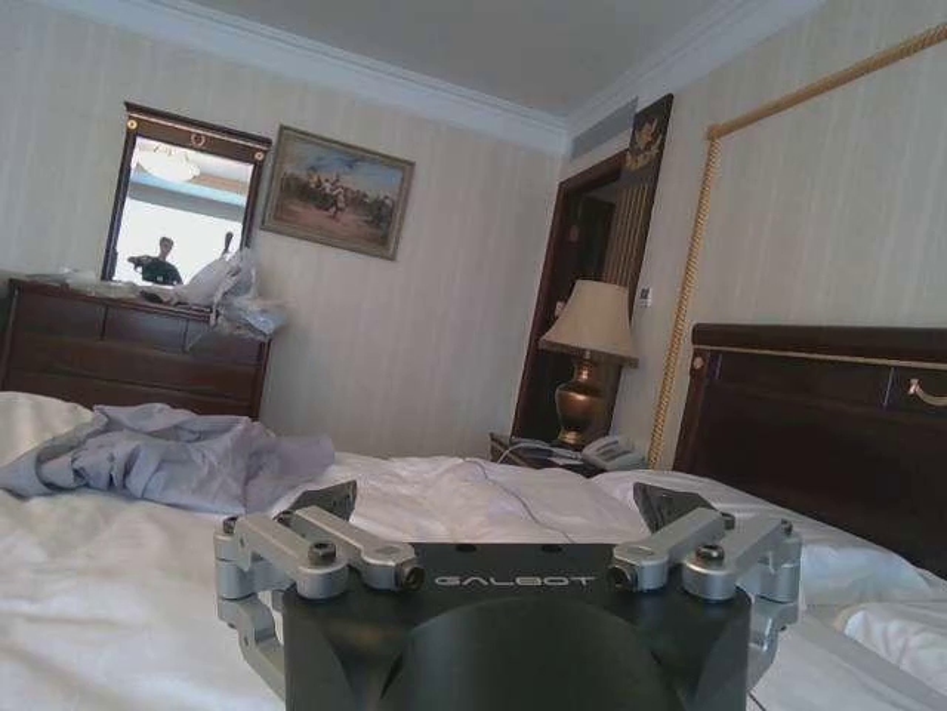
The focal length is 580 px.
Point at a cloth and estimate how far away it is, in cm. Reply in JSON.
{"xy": [156, 452], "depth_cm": 95.4}
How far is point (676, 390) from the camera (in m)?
2.17
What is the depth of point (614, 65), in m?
2.85
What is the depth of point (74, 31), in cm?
289.6
